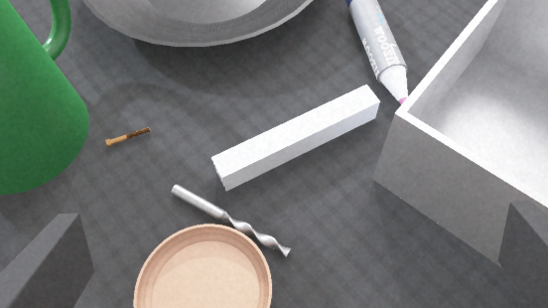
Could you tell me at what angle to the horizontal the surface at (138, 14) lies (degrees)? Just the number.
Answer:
30
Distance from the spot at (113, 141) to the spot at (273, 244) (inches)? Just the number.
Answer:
4.4
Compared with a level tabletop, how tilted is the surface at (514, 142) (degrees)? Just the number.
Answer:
0
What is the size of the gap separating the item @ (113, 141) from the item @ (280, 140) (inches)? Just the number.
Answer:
1.9
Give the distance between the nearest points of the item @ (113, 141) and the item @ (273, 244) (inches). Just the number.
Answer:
1.6
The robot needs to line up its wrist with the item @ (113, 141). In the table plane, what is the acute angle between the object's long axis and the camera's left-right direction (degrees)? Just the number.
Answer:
21
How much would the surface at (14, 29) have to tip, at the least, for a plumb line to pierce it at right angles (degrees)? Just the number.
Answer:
90
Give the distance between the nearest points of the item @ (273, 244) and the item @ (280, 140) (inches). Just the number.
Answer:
0.4
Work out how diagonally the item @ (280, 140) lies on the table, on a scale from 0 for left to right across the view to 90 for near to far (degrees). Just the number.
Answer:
27
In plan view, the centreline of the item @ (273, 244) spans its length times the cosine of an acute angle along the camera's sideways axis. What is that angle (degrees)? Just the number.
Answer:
30
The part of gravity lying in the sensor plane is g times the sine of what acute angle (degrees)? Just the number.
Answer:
28
